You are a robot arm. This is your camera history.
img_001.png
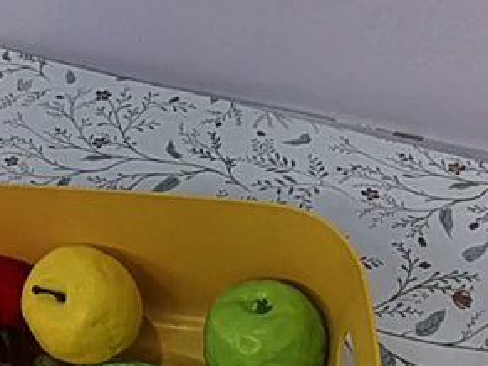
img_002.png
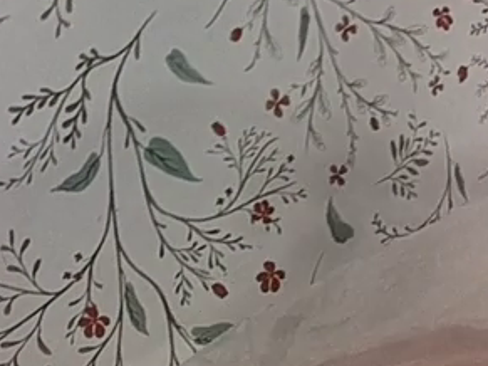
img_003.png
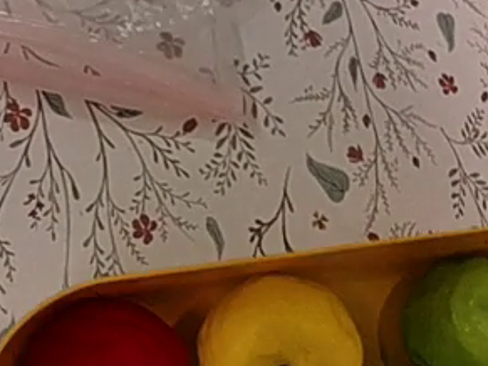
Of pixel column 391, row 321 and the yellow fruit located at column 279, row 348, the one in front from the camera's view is the yellow fruit located at column 279, row 348.
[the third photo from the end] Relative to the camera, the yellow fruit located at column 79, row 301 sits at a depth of 12.8 inches.
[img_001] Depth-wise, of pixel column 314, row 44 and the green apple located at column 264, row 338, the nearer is the green apple located at column 264, row 338.
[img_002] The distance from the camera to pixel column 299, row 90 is 12.0 inches.
